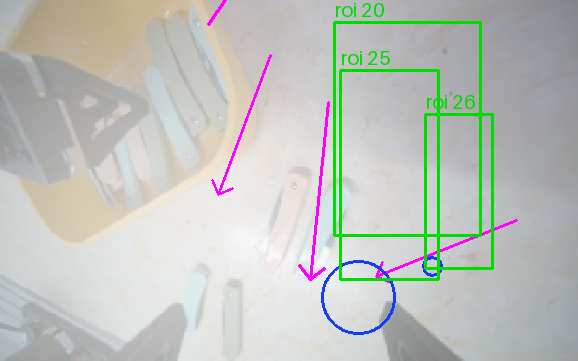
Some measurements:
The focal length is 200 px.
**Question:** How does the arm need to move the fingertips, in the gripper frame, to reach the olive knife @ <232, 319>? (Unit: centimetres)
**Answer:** 6.4 centimeters left, then 14.5 centimeters down, then 8.7 centimeters forward

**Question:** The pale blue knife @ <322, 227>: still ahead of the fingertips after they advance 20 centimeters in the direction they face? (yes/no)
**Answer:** No

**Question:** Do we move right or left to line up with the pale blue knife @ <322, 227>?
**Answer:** Right

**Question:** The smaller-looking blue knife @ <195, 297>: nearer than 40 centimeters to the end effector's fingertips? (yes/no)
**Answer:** Yes

